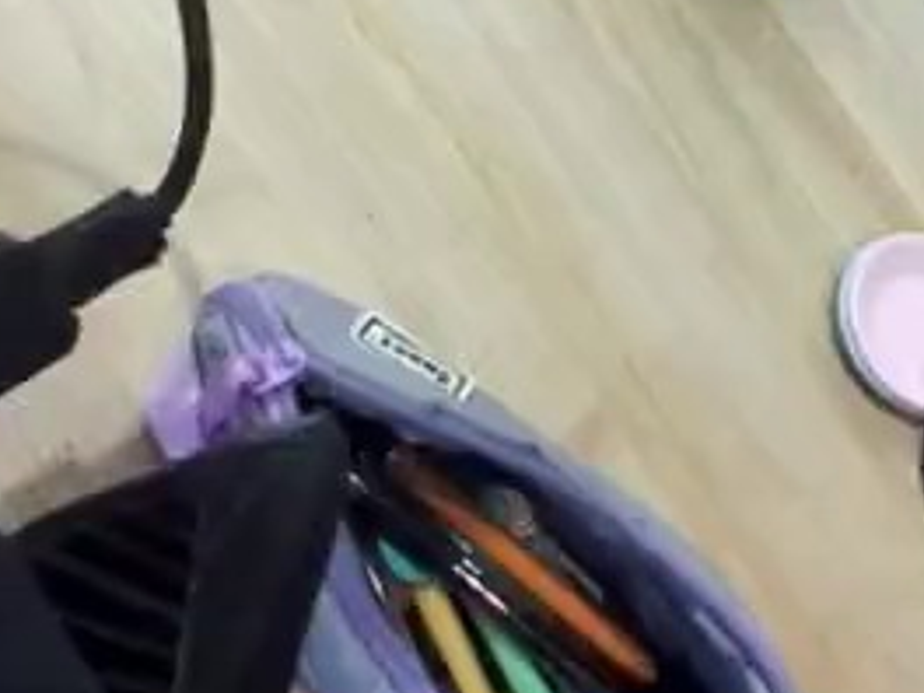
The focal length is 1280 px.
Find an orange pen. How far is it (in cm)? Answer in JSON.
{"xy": [540, 582], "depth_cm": 39.7}
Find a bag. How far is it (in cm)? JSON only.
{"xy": [292, 351], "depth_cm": 33.0}
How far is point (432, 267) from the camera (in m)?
0.459
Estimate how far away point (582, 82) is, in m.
0.514
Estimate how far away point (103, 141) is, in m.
0.428
